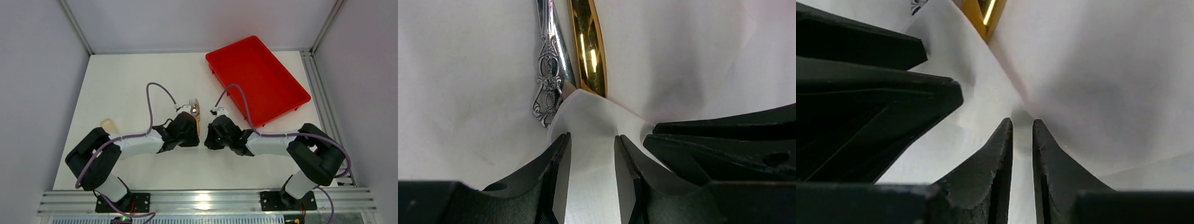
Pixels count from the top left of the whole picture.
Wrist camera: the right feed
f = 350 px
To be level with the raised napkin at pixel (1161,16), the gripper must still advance 0.017 m.
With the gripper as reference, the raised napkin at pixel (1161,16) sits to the right.
